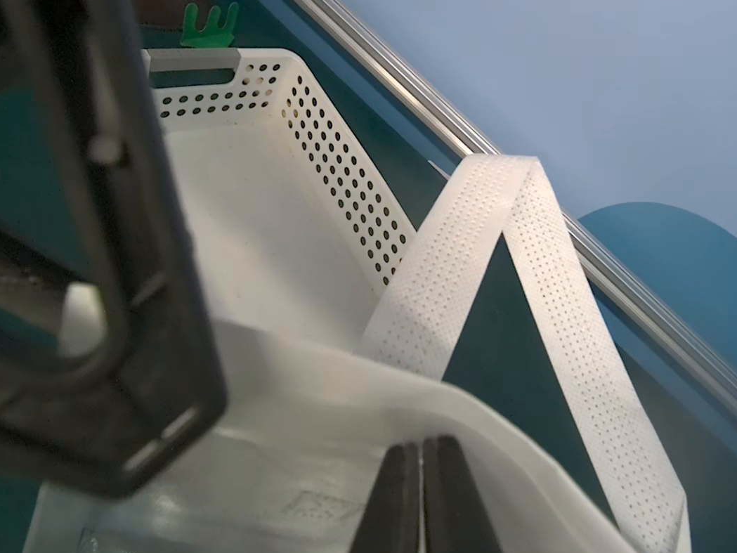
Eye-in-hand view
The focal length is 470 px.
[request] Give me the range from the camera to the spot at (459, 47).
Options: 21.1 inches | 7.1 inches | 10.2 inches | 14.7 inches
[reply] 21.1 inches
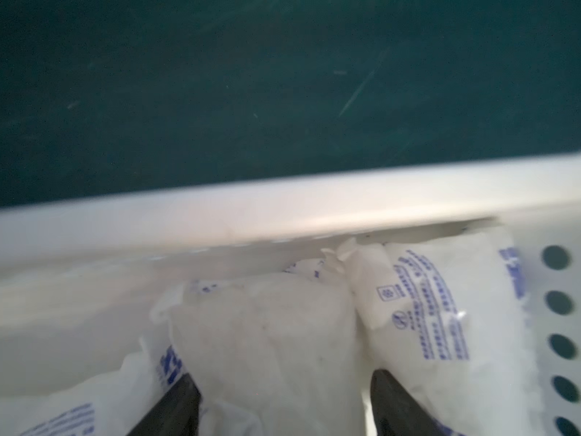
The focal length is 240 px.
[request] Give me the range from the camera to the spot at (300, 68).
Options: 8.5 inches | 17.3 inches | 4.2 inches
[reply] 4.2 inches
